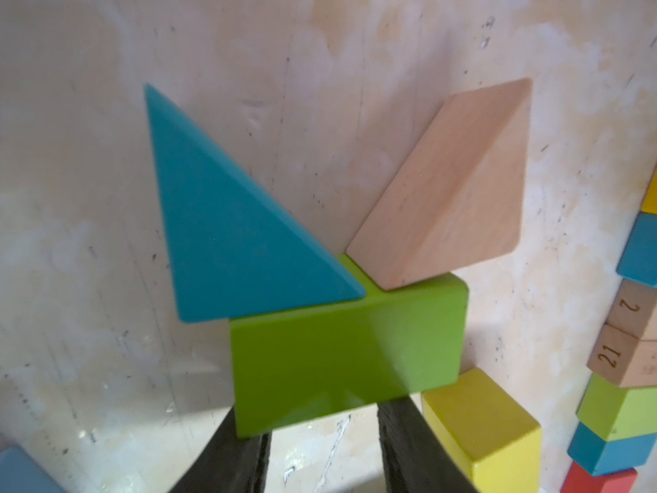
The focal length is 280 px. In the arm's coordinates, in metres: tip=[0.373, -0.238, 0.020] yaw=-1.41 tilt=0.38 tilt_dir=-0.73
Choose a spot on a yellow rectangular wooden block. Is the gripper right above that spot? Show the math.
Yellow rectangular wooden block: pixel (487, 432)
Going straight down, the gripper lands at: (313, 373)
Offset right in the image: about 0.058 m
Offset up in the image: about -0.018 m
Image right, in the arm's axes = (cos(yaw), sin(yaw)) = (cos(-1.41), sin(-1.41)) = (0.160, -0.987)
Image up, in the arm's axes = (-sin(yaw), cos(yaw)) = (0.987, 0.160)
Move = offset right * image right + offset up * image up = 0.058 * (0.160, -0.987) + (-0.018) * (0.987, 0.160) = (-0.008, -0.060) m
Target = tip + move = (0.373, -0.238) + (-0.008, -0.060) = (0.365, -0.298) m
Distance to move = sqrt((-0.008)^2 + (-0.060)^2) = 0.061 m
Lined up (within 0.02 m)? 0.061 >= 0.02, so no
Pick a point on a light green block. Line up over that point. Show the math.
Light green block: pixel (326, 359)
Going straight down, the gripper lands at: (313, 373)
Offset right in the image: about -0.006 m, after correcting for the viewing angle (in raw pixels, the point is right of the landing spot)
Offset up in the image: about 0.028 m
Image right, in the arm's axes = (cos(yaw), sin(yaw)) = (cos(-1.41), sin(-1.41)) = (0.160, -0.987)
Image up, in the arm's axes = (-sin(yaw), cos(yaw)) = (0.987, 0.160)
Move = offset right * image right + offset up * image up = -0.006 * (0.160, -0.987) + 0.028 * (0.987, 0.160) = (0.027, 0.010) m
Target = tip + move = (0.373, -0.238) + (0.027, 0.010) = (0.400, -0.228) m
Distance to move = sqrt(0.027^2 + 0.010^2) = 0.029 m
Lined up to begin with (within 0.02 m)? 0.029 >= 0.02, so no
